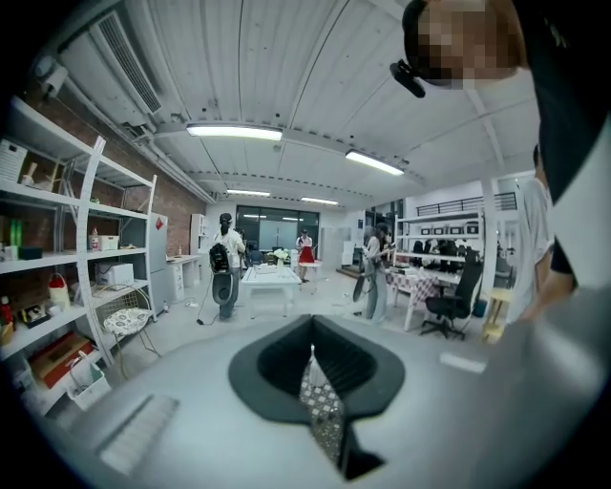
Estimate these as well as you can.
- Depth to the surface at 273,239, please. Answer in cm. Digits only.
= 467.9
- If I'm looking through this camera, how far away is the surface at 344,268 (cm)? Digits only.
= 539.5
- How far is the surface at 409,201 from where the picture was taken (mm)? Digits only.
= 5905
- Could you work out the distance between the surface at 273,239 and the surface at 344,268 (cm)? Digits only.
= 285.4
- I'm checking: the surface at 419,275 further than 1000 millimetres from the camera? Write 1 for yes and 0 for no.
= 1
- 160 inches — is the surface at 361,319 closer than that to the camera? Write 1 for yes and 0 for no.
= 1
